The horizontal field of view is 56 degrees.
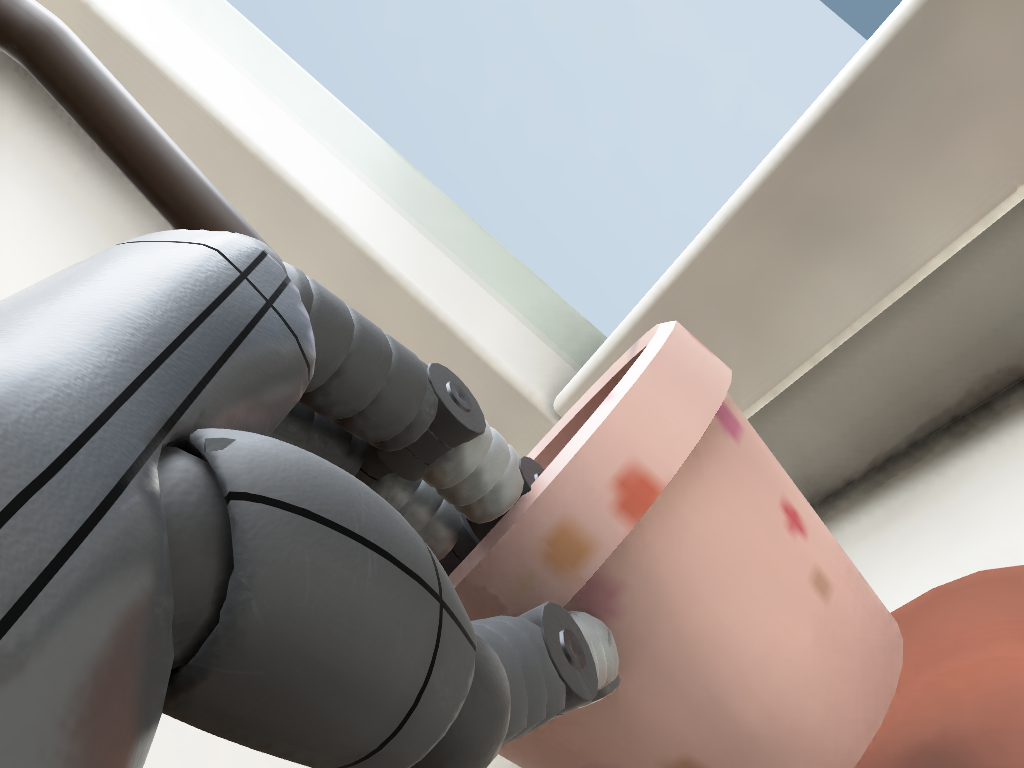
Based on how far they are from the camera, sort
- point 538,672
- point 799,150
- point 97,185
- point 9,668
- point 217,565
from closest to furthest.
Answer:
1. point 9,668
2. point 217,565
3. point 538,672
4. point 799,150
5. point 97,185

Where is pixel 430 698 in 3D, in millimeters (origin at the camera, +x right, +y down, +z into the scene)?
(-8, 30, 90)

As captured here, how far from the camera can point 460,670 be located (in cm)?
9.4

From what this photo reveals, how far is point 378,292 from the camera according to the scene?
0.440 meters

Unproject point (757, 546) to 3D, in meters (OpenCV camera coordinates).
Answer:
(0.041, 0.027, 0.159)

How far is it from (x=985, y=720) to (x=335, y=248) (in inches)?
12.97

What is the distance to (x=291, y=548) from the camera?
7.7cm

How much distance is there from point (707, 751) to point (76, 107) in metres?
0.166

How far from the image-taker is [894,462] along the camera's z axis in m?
0.365

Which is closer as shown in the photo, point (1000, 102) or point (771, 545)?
point (771, 545)

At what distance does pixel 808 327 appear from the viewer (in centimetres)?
31.8

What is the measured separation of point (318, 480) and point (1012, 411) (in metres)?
0.286

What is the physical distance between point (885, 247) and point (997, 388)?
0.259ft

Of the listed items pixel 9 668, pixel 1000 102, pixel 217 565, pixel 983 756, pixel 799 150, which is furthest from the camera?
pixel 799 150

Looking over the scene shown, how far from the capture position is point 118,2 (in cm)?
44.1

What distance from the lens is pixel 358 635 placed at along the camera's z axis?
82 mm

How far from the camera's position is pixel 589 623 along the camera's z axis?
144mm

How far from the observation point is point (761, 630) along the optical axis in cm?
15.6

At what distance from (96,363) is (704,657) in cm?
11.0

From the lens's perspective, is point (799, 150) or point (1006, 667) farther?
point (799, 150)

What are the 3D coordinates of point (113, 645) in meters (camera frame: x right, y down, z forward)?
(-0.026, 0.017, 0.062)

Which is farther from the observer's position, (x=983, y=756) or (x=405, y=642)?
(x=983, y=756)

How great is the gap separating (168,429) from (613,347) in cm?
30.5
